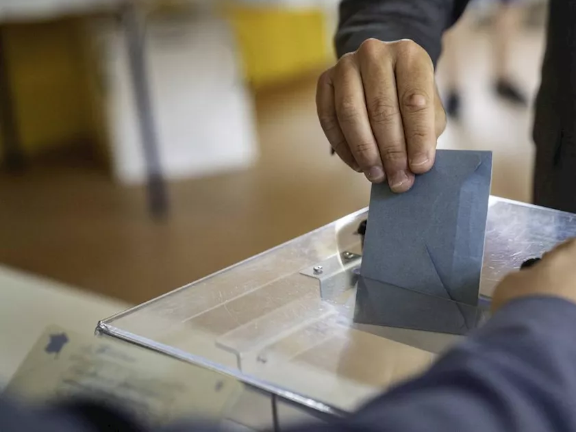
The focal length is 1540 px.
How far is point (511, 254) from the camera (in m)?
1.295
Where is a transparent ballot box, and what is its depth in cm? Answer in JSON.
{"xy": [360, 360], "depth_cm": 113.0}
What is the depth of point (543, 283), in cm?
105.7
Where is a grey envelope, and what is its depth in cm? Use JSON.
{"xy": [431, 229], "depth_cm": 125.4}
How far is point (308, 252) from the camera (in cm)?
132.5
